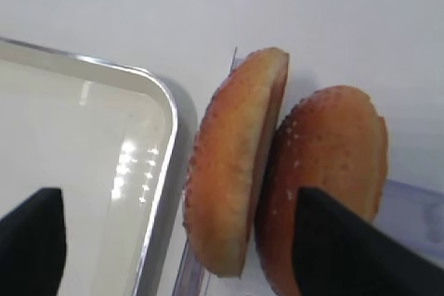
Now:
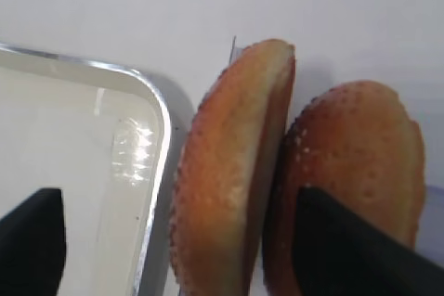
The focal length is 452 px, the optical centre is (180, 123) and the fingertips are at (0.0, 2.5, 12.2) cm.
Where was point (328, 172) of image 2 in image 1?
[313, 152]
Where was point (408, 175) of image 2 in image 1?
[375, 155]
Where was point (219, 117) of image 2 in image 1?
[232, 102]
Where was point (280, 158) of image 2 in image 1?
[274, 145]
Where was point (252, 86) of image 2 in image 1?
[258, 80]
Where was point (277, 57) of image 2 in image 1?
[276, 61]
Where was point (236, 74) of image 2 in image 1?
[245, 71]
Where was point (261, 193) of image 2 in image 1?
[260, 167]
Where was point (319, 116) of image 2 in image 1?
[307, 111]
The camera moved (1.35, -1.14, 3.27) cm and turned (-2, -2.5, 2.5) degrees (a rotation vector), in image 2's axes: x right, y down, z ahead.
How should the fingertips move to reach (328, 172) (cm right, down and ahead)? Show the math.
Same point in image 1: (313, 152)
Lens distortion: small
With the camera's turn undone = (313, 152) rotated by (2, 2.5, -2.5) degrees = (335, 130)
Disparity in y = 130 - 172 = -42 px
Pixels from centre = 130 - 123 = 7 px
Depth = (focal length * move down - pixels from centre * move ahead) / disparity = (452 * (-1.14) - 7 * 3.27) / (-42) = (-515.28 - 22.89) / (-42) = -538.17 / (-42) = 12.8 cm
Right of the camera = (x - centre x) * depth / focal length = (328 - 180) * 12.8 / 452 = 4.2 cm
Down from the camera = (y - centre y) * depth / focal length = (172 - 123) * 12.8 / 452 = 1.4 cm
From the fingertips = (right, down, depth) - fingertips = (4.2, 1.4, 12.8) - (0.0, 2.5, 12.2) = (4.2, -1.1, 0.6) cm
If I closed now, would that point be between the fingertips? maybe
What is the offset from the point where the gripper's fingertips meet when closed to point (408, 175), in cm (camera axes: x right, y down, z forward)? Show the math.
Same point in image 1: (375, 155)
Lens distortion: small
With the camera's turn undone = (375, 155) rotated by (2, 2.5, -2.5) degrees = (399, 131)
Disparity in y = 131 - 175 = -44 px
Pixels from centre = 131 - 123 = 8 px
Depth = (focal length * move down - pixels from centre * move ahead) / disparity = (452 * (-1.14) - 8 * 3.27) / (-44) = (-515.28 - 26.16) / (-44) = -541.44 / (-44) = 12.3 cm
Right of the camera = (x - centre x) * depth / focal length = (408 - 180) * 12.3 / 452 = 6.2 cm
Down from the camera = (y - centre y) * depth / focal length = (175 - 123) * 12.3 / 452 = 1.4 cm
From the fingertips = (right, down, depth) - fingertips = (6.2, 1.4, 12.3) - (0.0, 2.5, 12.2) = (6.2, -1.1, 0.1) cm
If I closed now, would that point be between the fingertips? no
